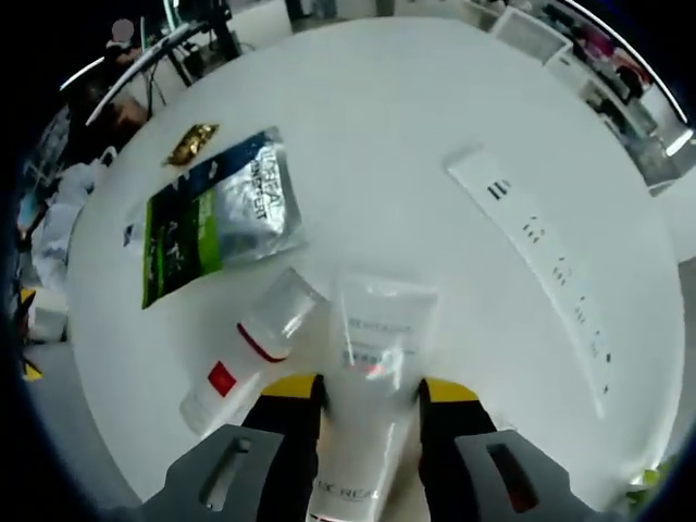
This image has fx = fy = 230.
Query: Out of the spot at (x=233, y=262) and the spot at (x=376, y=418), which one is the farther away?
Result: spot at (x=233, y=262)
